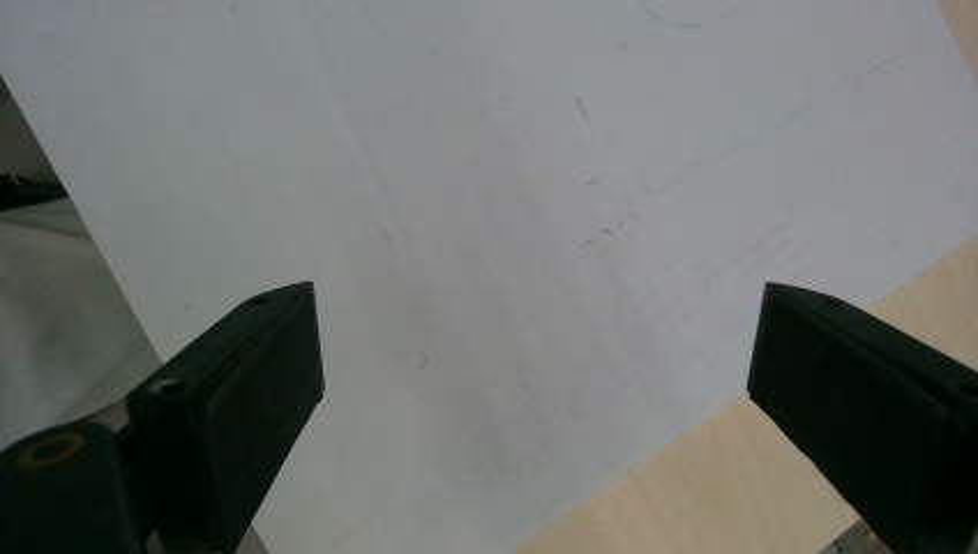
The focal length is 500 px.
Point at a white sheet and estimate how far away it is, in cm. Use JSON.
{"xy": [485, 208], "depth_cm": 25.5}
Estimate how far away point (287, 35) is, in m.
0.240
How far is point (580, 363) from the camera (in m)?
0.261
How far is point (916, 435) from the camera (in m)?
0.063
